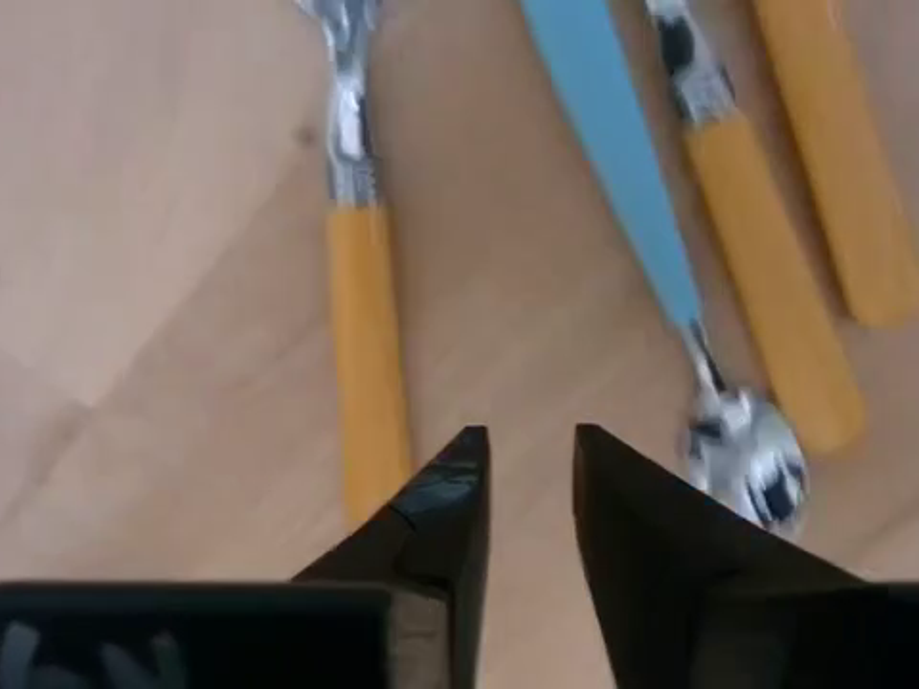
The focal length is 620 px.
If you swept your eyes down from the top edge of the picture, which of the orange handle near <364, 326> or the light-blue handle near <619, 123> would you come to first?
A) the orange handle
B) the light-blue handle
B
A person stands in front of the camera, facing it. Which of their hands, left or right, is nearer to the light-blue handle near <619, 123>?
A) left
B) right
A
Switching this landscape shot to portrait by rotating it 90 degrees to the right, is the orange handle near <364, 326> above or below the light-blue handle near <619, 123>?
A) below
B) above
B
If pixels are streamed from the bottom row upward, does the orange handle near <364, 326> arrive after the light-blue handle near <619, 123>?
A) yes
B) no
B
